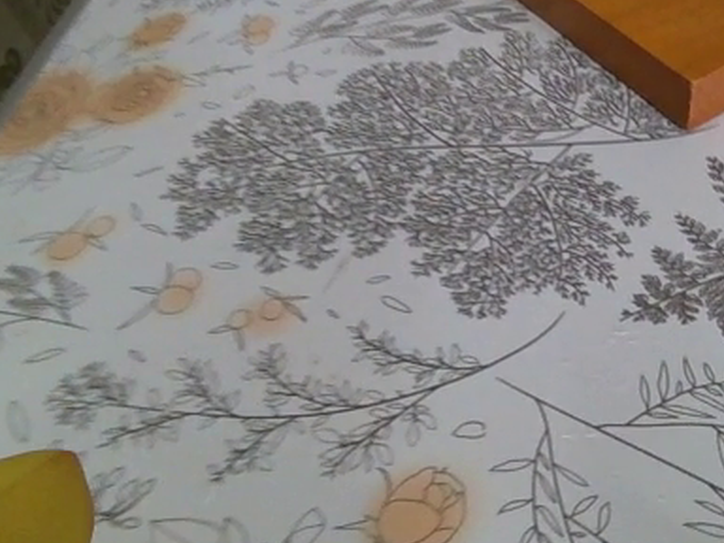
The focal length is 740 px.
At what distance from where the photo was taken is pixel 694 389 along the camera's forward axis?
0.152 m

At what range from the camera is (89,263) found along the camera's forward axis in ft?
0.745

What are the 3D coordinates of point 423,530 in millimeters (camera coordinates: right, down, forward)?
(13, 52, 153)

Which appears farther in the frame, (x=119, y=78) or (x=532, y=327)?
(x=119, y=78)

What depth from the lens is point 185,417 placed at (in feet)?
0.609

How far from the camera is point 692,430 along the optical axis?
148mm

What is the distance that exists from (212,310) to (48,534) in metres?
0.111

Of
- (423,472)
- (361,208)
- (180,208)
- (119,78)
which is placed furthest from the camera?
(119,78)

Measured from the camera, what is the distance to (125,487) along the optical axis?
0.180m

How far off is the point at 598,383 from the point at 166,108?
0.585 ft

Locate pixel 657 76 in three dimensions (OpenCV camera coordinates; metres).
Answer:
(0.081, -0.053, 0.191)

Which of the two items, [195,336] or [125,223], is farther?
[125,223]

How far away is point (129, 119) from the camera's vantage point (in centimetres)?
26.4

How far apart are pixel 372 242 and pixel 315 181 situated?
32mm

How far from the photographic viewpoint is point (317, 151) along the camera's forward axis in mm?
227

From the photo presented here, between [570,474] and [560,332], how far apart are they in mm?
33

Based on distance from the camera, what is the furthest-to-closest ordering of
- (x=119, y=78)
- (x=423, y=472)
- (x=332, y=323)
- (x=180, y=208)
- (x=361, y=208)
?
(x=119, y=78), (x=180, y=208), (x=361, y=208), (x=332, y=323), (x=423, y=472)

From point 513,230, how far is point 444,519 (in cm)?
7.4

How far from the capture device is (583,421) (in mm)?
156

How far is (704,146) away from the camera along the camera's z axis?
187mm

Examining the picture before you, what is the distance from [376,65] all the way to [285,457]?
0.135 metres

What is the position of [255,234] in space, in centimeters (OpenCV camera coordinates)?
(-3.0, -1.1, 21.5)

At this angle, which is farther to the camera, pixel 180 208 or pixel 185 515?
pixel 180 208
